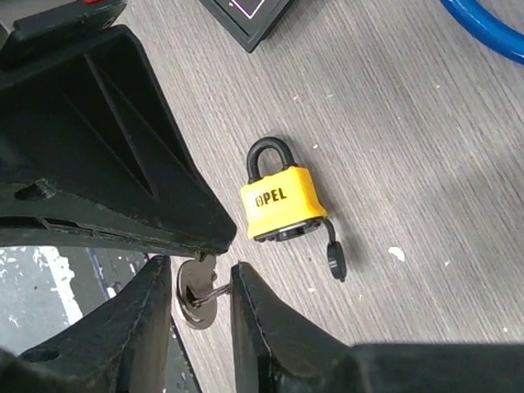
the padlock at pixel column 280, row 204 fingertip range: 0.155 m
the key at pixel column 194, row 300 fingertip range: 0.013 m
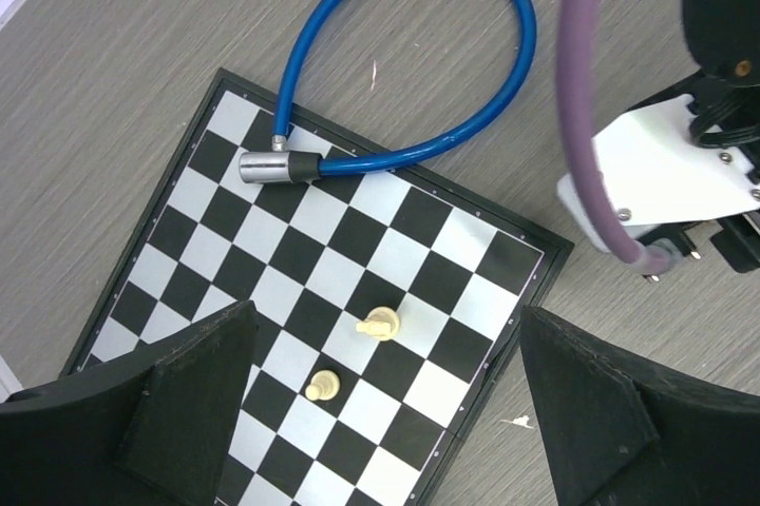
the chessboard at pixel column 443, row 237 fingertip range: 0.189 m
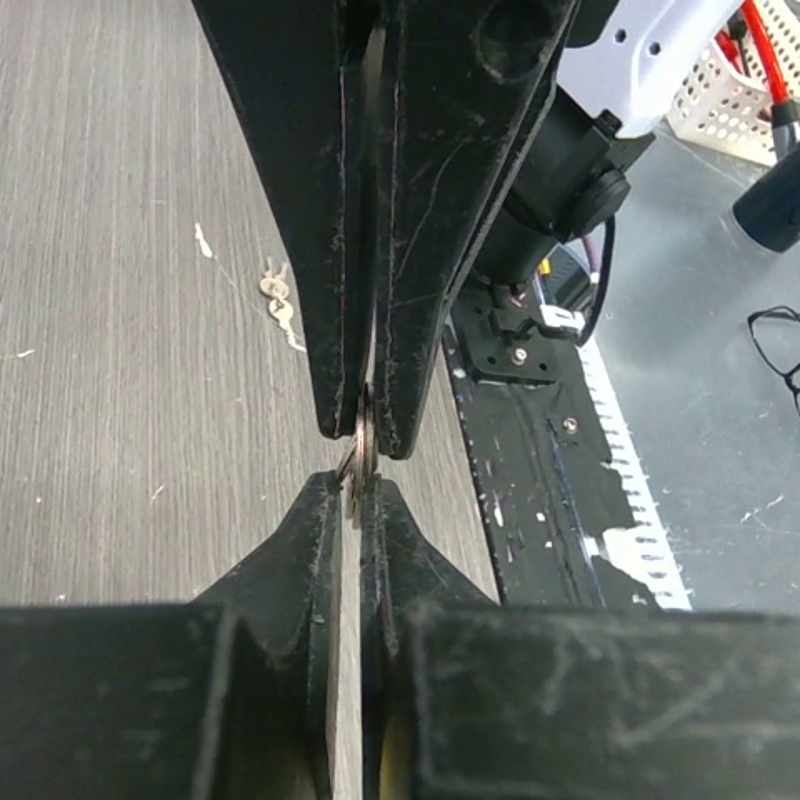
the key at pixel column 362, row 454 fingertip range: 0.017 m
